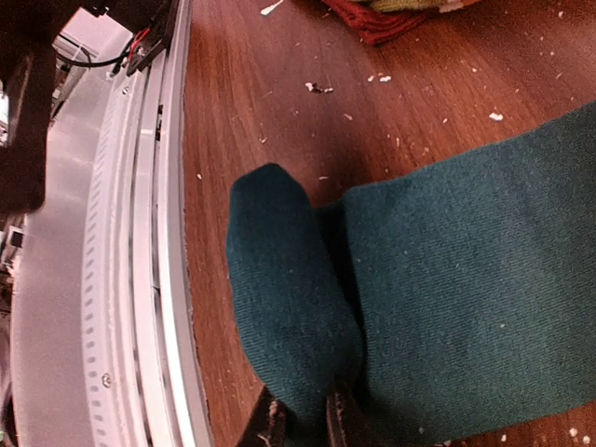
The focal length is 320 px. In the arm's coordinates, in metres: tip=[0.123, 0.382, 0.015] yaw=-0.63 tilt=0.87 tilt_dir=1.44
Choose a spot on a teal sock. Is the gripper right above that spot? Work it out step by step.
Teal sock: at (466, 279)
Spot straight below the gripper: (322, 385)
Gap right in the image ~ 0.051 m
Gap up in the image ~ 0.031 m
Image right, in the arm's axes = (cos(yaw), sin(yaw)) = (cos(-0.63), sin(-0.63)) = (0.808, -0.589)
Image up, in the arm's axes = (-sin(yaw), cos(yaw)) = (0.589, 0.808)
Move = gap right * image right + gap up * image up = 0.051 * (0.808, -0.589) + 0.031 * (0.589, 0.808) = (0.059, -0.005) m
Target = tip + move = (0.123, 0.382) + (0.059, -0.005) = (0.182, 0.377) m
Length of the move = sqrt(0.059**2 + (-0.005)**2) = 0.059 m
Lined up (within 0.02 m)? 0.059 >= 0.02, so no
